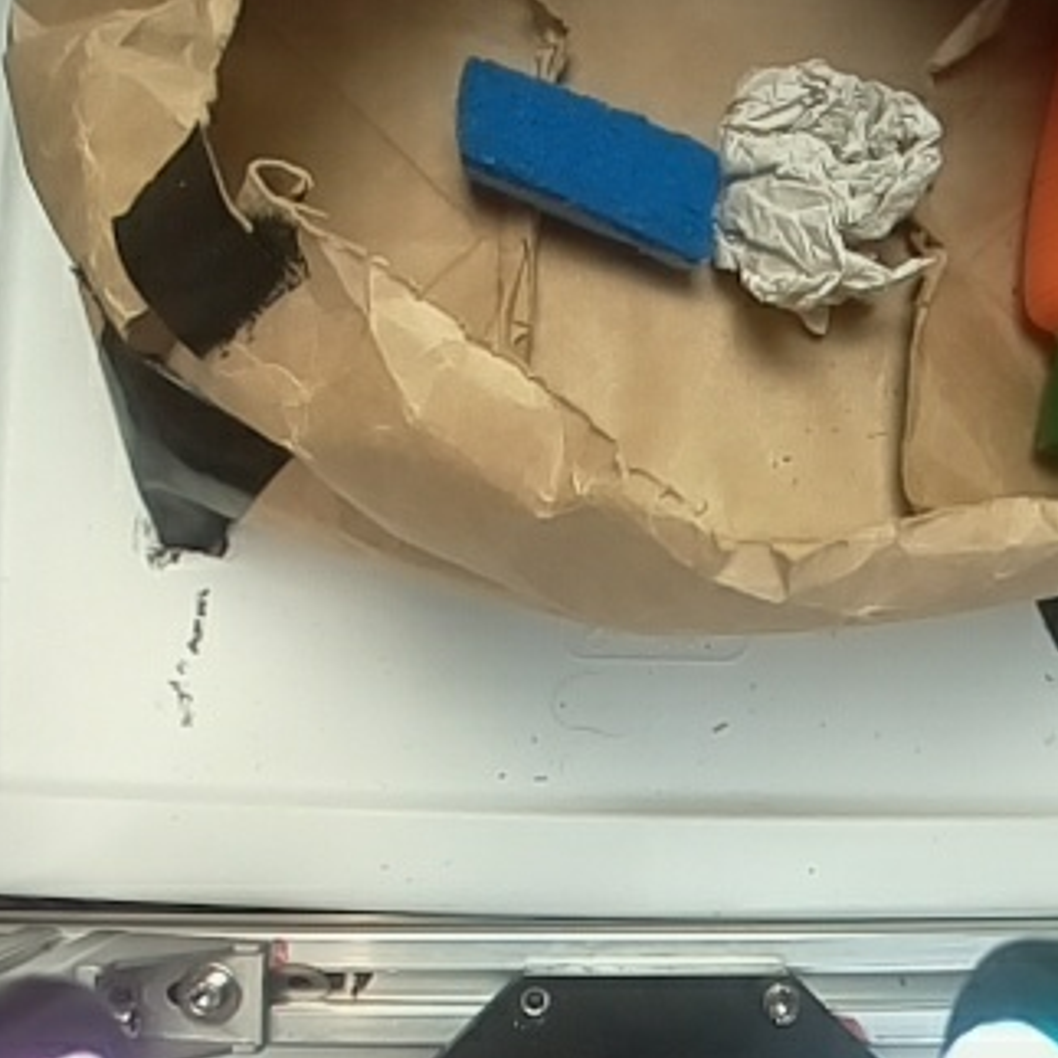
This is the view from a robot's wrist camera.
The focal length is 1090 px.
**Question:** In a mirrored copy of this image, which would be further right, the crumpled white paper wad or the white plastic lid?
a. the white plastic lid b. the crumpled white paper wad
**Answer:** a. the white plastic lid

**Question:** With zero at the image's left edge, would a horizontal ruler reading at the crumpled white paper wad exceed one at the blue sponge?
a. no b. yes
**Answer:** b. yes

